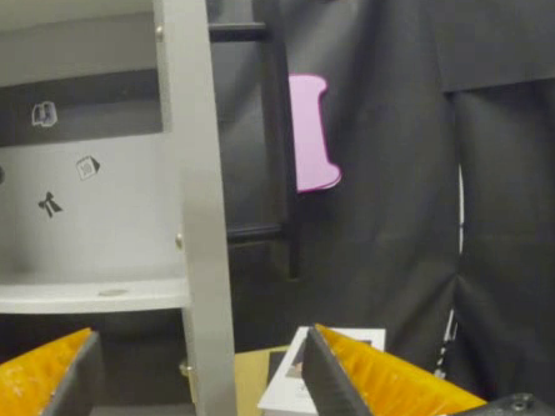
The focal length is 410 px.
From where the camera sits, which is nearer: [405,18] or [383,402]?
[383,402]

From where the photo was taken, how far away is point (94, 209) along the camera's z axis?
2.059 feet

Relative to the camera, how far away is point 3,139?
22.01 inches

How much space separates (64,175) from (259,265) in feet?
1.714

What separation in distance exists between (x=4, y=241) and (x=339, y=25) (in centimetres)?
94.3

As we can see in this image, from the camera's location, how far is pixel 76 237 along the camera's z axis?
62.8 cm

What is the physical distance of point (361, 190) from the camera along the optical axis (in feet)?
3.273

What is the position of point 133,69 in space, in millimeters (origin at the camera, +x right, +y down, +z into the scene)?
(-232, -261, 594)

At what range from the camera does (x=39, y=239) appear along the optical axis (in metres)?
0.610

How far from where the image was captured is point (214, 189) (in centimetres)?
13.9

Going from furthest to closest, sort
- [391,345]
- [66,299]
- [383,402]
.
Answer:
1. [391,345]
2. [66,299]
3. [383,402]

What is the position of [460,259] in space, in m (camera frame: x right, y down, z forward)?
(0.550, 0.176, 1.099)

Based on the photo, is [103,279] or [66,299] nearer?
[66,299]

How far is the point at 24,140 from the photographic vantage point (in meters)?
0.571

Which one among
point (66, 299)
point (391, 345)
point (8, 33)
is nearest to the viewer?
point (66, 299)

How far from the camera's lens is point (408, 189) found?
102.8 cm

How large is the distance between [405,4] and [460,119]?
38.7cm

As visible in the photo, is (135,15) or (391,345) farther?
(391,345)

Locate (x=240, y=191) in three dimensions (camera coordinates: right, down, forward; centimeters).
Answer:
(-8.3, -4.1, 90.4)

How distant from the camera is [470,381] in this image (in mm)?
1070

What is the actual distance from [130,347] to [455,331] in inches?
38.80

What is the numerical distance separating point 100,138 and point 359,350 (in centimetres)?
60.3
